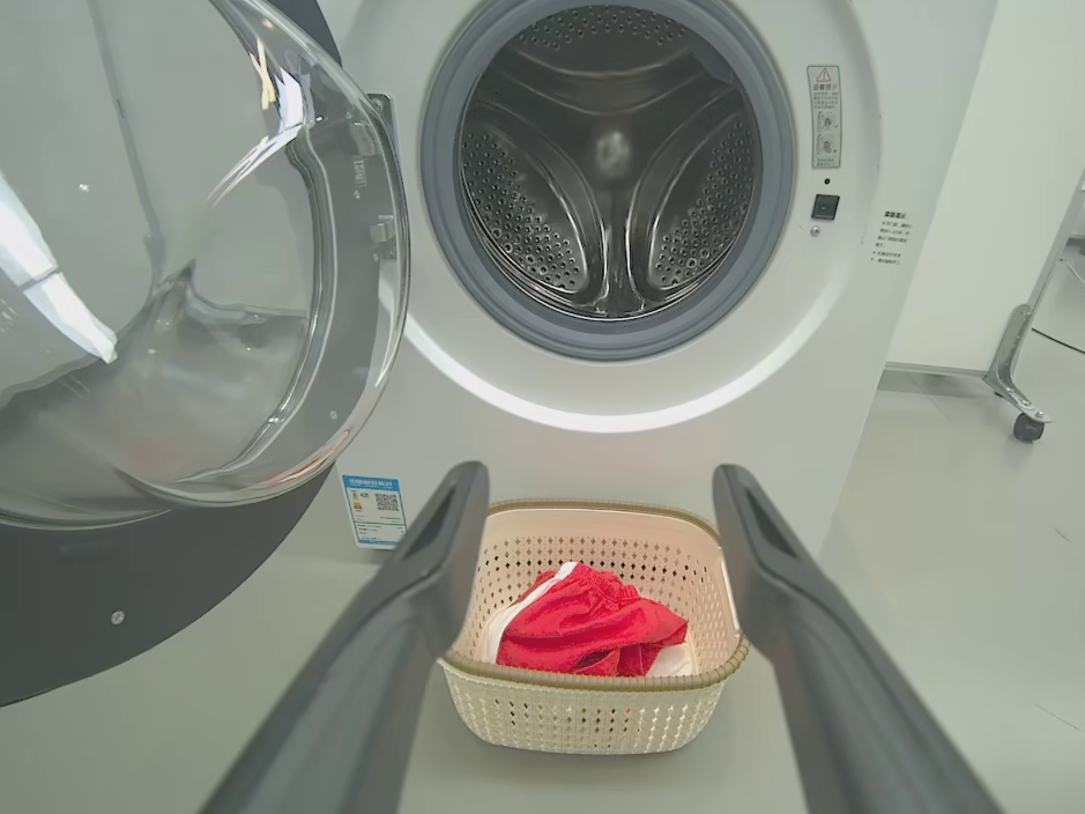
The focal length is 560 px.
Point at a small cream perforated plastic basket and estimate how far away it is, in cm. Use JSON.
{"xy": [535, 711], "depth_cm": 46.0}
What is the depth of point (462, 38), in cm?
41.2
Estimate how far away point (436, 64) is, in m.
0.42
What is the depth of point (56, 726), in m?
0.42
